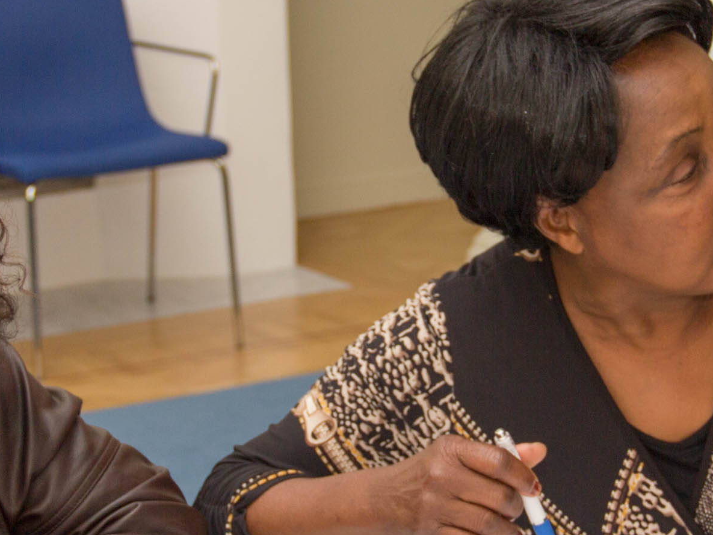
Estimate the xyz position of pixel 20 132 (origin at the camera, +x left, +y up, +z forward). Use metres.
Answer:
(0.95, 0.38, 4.74)

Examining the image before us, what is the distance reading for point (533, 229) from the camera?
158cm

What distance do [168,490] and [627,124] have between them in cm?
52

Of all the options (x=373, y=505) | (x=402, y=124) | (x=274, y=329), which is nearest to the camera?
(x=373, y=505)

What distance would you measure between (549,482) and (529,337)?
0.14 metres

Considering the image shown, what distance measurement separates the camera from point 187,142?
4.63m

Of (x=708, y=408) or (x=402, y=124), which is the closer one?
(x=708, y=408)

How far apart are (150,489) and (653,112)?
0.56 metres

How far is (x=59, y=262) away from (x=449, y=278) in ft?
12.6

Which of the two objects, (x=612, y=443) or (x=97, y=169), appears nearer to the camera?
(x=612, y=443)

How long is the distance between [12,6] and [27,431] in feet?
11.7

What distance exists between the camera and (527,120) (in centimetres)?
150

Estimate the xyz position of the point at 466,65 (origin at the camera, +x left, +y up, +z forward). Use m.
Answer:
(-0.10, 0.18, 1.53)

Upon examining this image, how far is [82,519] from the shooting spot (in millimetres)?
1444

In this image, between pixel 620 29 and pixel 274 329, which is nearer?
pixel 620 29

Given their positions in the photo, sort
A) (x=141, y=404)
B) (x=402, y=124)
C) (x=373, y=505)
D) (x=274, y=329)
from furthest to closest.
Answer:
(x=402, y=124) > (x=274, y=329) > (x=141, y=404) > (x=373, y=505)

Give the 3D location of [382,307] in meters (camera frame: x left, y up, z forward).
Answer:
(-0.08, -0.12, 4.89)

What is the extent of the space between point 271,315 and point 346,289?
1.14 ft

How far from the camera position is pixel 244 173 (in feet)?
17.6

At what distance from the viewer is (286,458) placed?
1.60 metres

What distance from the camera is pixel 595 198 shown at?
4.98ft

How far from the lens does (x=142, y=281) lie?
5419mm

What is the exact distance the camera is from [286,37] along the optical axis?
5.34m
